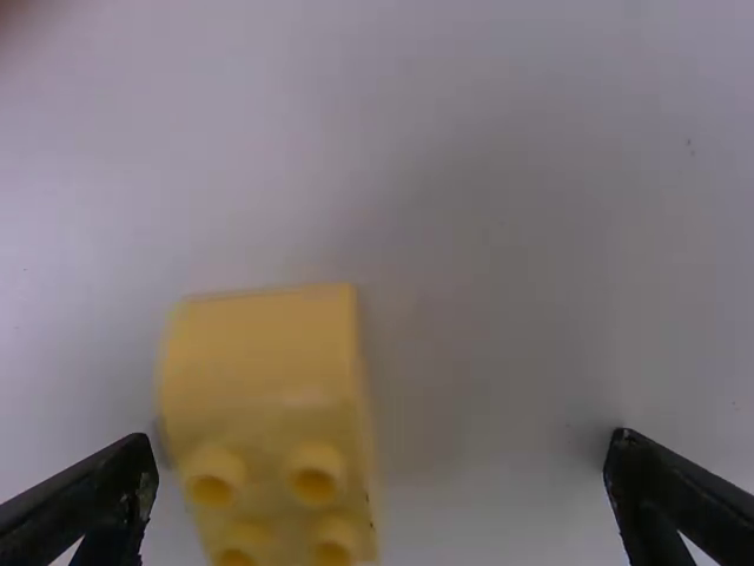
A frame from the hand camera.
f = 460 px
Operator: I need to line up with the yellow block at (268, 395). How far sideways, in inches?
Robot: 0.7 left
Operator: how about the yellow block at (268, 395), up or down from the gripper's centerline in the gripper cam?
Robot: up
